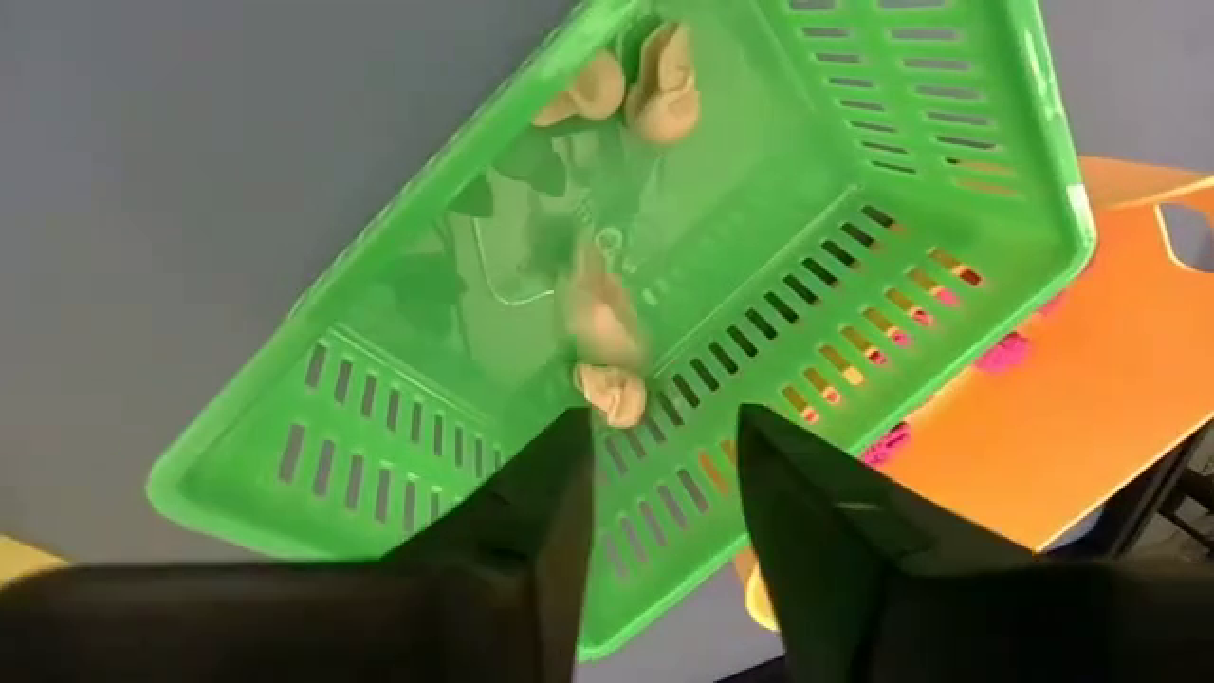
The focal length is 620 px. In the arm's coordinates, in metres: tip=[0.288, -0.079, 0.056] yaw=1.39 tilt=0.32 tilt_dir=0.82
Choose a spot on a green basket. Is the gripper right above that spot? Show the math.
Green basket: pixel (841, 238)
Spot straight below the gripper: (579, 295)
Error right in the image ~ 0.071 m
Error up in the image ~ 0.011 m
Image right, in the arm's axes = (cos(yaw), sin(yaw)) = (cos(1.39), sin(1.39)) = (0.180, 0.984)
Image up, in the arm's axes = (-sin(yaw), cos(yaw)) = (-0.984, 0.180)
Move = error right * image right + error up * image up = 0.071 * (0.180, 0.984) + 0.011 * (-0.984, 0.180) = (0.002, 0.072) m
Goal = tip + move = (0.288, -0.079) + (0.002, 0.072) = (0.290, -0.007) m
Length of the move = sqrt(0.002**2 + 0.072**2) = 0.072 m
Lined up (within 0.02 m)? 0.072 >= 0.02, so no
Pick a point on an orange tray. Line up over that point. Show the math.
Orange tray: pixel (1038, 435)
Spot straight below the gripper: (579, 295)
Error right in the image ~ 0.152 m
Error up in the image ~ -0.062 m
Image right, in the arm's axes = (cos(yaw), sin(yaw)) = (cos(1.39), sin(1.39)) = (0.180, 0.984)
Image up, in the arm's axes = (-sin(yaw), cos(yaw)) = (-0.984, 0.180)
Move = error right * image right + error up * image up = 0.152 * (0.180, 0.984) + (-0.062) * (-0.984, 0.180) = (0.088, 0.138) m
Goal = tip + move = (0.288, -0.079) + (0.088, 0.138) = (0.376, 0.059) m
Length of the move = sqrt(0.088**2 + 0.138**2) = 0.164 m
Lined up before moving (within 0.02 m)? 0.164 >= 0.02, so no
